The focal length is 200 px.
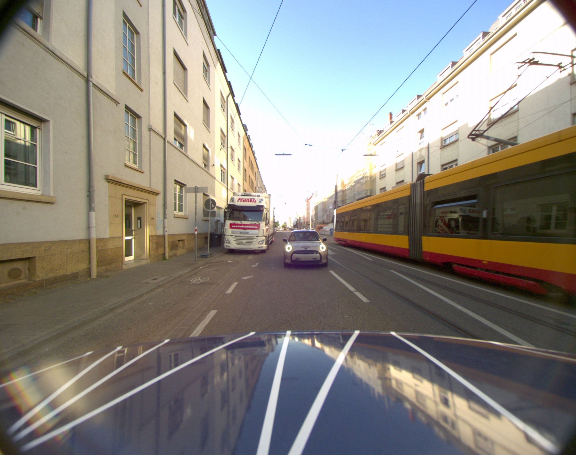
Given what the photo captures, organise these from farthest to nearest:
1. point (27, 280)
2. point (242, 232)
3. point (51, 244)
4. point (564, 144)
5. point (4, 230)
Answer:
1. point (242, 232)
2. point (51, 244)
3. point (27, 280)
4. point (4, 230)
5. point (564, 144)

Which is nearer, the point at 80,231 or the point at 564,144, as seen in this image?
the point at 564,144

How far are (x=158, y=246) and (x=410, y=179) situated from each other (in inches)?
982

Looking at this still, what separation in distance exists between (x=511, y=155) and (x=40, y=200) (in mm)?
10507

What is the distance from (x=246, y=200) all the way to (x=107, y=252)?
22.3 feet

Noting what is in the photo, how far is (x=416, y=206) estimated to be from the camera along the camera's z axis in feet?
24.4

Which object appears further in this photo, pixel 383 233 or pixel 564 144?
pixel 383 233

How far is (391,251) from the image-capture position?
9.15 meters

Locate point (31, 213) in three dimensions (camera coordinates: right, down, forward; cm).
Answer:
(-546, -35, 429)

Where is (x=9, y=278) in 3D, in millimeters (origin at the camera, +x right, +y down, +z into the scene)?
(-5604, 967, 4049)

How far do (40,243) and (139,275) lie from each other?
2.61m

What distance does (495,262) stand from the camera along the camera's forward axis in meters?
4.71

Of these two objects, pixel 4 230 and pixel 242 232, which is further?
pixel 242 232

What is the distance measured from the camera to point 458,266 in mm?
5676

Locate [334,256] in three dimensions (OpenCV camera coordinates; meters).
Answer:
(2.51, 1.49, 11.21)

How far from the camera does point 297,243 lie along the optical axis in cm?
955

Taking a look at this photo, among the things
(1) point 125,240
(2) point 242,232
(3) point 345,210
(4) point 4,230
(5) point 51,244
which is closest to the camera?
(4) point 4,230

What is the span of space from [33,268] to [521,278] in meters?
10.2

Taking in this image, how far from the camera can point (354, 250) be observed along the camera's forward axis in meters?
14.6

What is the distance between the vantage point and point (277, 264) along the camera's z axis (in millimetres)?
9206

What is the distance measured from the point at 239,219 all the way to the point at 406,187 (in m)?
8.56

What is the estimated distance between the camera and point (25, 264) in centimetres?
416

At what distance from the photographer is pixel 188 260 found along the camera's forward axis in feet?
31.9
